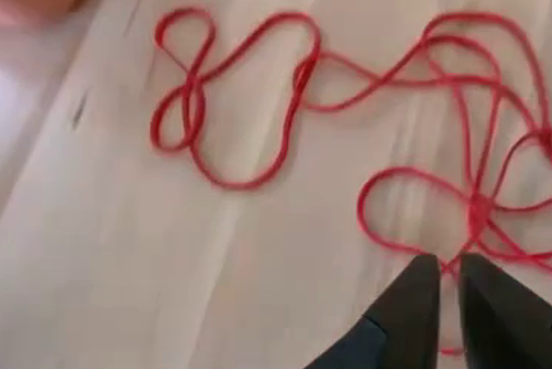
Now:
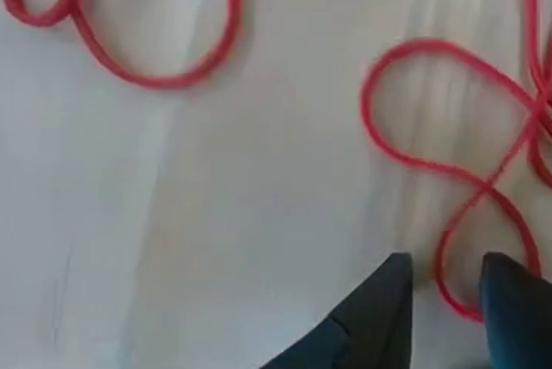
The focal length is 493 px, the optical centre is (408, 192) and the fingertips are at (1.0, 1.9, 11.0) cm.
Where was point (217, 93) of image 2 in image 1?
[270, 195]
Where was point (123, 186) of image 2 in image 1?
[204, 252]
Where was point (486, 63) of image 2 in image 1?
[440, 180]
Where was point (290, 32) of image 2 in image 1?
[317, 158]
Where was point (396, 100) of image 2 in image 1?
[381, 206]
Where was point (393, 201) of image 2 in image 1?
[377, 273]
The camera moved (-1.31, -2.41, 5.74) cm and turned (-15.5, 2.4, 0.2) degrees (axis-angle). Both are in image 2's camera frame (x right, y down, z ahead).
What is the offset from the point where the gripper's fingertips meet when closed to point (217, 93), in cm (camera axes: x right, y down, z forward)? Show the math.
In image 1: (270, 195)
Lens distortion: small
With the camera's turn undone = (270, 195) rotated by (15.5, -2.4, -0.2) degrees = (242, 58)
Parallax in y = 58 − 93 = -35 px
Pixels from centre = 58 − 192 = -134 px
Depth = (focal length × move down − pixels from centre × move ahead) / parallax = (493 × (-2.41) − (-134) × 5.74) / (-35) = (-1188.13 − (-769.16)) / (-35) = -418.97 / (-35) = 12.0 cm
Right of the camera = (x − centre x) × depth / focal length = (217 − 408) × 12.0 / 493 = -4.6 cm
Down from the camera = (y − centre y) × depth / focal length = (93 − 192) × 12.0 / 493 = -2.4 cm
From the fingertips = (right, down, depth) − fingertips = (-4.6, -2.4, 12.0) − (1.0, 1.9, 11.0) = (-5.6, -4.3, 1.0) cm
Between the fingers? no
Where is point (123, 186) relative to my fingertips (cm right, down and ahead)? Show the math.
In image 1: (204, 252)
Lens distortion: small
With the camera's turn undone = (204, 252) rotated by (15.5, -2.4, -0.2) degrees = (178, 118)
Parallax in y = 118 − 186 = -68 px
Pixels from centre = 118 − 192 = -74 px
Depth = (focal length × move down − pixels from centre × move ahead) / parallax = (493 × (-2.41) − (-74) × 5.74) / (-68) = (-1188.13 − (-424.76)) / (-68) = -763.37 / (-68) = 11.2 cm
Right of the camera = (x − centre x) × depth / focal length = (123 − 408) × 11.2 / 493 = -6.5 cm
Down from the camera = (y − centre y) × depth / focal length = (186 − 192) × 11.2 / 493 = -0.1 cm
From the fingertips = (right, down, depth) − fingertips = (-6.5, -0.1, 11.2) − (1.0, 1.9, 11.0) = (-7.5, -2.0, 0.2) cm
Between the fingers? no
